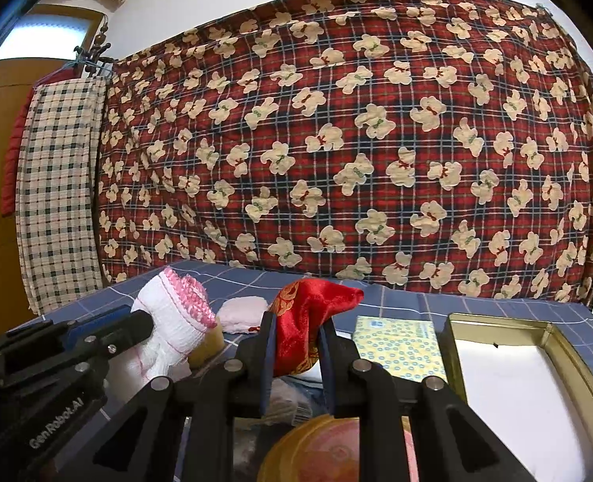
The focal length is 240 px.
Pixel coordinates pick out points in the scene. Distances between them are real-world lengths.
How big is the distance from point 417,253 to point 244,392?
0.460 metres

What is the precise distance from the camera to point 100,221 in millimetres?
719

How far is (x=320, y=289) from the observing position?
111mm

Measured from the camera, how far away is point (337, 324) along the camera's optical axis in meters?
0.336

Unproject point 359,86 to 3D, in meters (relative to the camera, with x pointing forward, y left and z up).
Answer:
(0.400, -0.125, 0.310)

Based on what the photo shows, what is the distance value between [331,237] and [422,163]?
0.767 ft

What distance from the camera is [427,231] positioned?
0.425 meters

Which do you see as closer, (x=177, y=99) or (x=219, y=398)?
(x=219, y=398)

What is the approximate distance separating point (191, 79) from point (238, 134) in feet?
0.941

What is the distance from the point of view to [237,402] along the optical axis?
62 mm

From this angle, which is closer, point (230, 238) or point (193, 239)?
point (230, 238)

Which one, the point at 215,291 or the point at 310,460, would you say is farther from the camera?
the point at 215,291

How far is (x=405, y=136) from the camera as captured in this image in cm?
39.2

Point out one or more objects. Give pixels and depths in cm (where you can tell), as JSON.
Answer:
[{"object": "pink cuff", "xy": [173, 315], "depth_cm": 12.8}, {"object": "open gold tin", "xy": [500, 363]}, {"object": "red plaid bear-print blanket", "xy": [351, 142], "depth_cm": 42.5}, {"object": "round amber lid", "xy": [315, 458], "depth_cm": 9.3}, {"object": "blue checked tablecloth", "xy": [409, 299], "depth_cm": 41.5}, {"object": "red satin pouch", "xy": [305, 320], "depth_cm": 10.4}]

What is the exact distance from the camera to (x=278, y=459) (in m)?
0.094

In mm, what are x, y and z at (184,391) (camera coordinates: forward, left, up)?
(64, 38, -51)

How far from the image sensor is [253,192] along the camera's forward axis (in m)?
0.514

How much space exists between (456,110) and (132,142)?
0.930 meters
